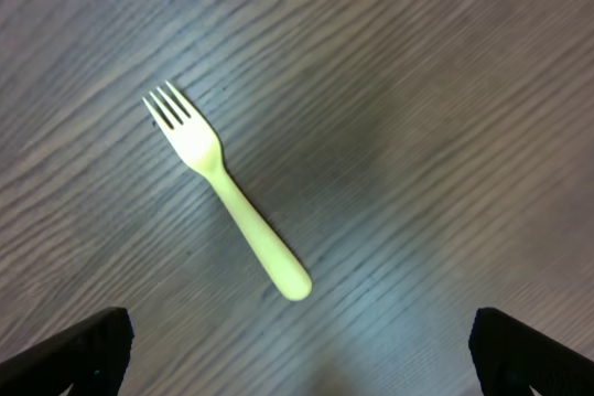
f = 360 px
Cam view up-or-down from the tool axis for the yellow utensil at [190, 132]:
up
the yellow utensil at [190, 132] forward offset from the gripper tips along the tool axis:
0.136m
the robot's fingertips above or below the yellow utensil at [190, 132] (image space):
below
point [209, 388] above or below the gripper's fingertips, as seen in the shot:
below
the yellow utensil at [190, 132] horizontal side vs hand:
left
